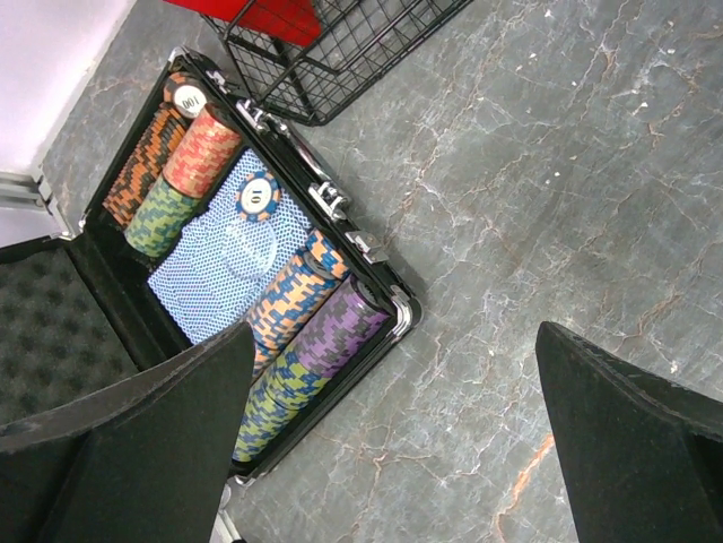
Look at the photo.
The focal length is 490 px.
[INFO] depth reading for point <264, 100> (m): 0.371
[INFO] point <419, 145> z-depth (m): 0.342
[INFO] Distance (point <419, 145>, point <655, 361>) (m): 0.204
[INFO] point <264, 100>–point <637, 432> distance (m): 0.349
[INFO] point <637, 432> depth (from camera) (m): 0.082
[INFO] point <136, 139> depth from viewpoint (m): 0.447
